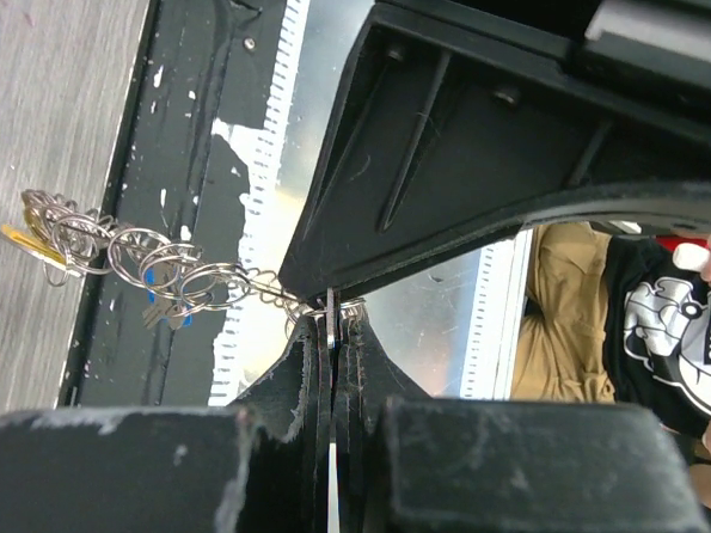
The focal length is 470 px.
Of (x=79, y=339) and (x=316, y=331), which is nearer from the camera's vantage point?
(x=316, y=331)

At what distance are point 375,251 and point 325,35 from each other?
40.7cm

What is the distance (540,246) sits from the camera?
988 millimetres

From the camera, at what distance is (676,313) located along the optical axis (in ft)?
2.932

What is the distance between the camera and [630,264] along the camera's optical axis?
95.5 centimetres

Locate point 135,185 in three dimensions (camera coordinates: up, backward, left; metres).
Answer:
(0.062, -0.356, 0.169)

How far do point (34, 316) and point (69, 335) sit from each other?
0.027m

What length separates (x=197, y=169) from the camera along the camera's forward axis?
387 millimetres

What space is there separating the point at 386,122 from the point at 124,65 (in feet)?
1.017

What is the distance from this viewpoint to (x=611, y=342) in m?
0.930

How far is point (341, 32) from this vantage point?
479mm

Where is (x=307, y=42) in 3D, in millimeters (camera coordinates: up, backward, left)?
(217, -452, 47)

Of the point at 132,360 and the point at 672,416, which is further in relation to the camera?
the point at 672,416

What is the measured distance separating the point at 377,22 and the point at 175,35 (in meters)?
0.324

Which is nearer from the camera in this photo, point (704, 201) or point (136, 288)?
point (704, 201)

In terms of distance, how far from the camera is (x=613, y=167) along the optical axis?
102 mm

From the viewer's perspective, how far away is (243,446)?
0.034 meters
